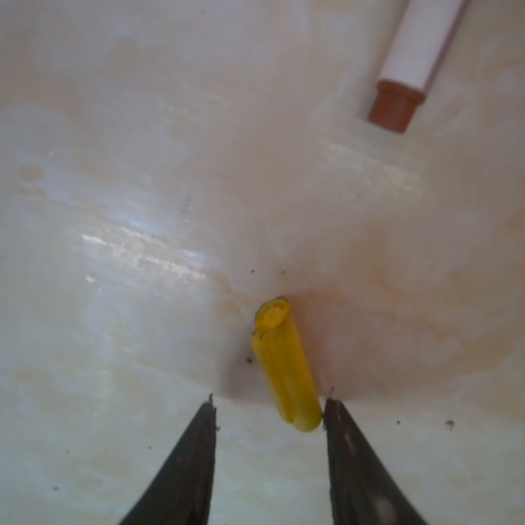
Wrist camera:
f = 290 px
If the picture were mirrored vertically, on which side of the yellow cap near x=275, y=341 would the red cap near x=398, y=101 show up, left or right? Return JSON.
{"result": "right"}

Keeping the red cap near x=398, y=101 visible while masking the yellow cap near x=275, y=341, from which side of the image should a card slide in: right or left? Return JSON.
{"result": "left"}

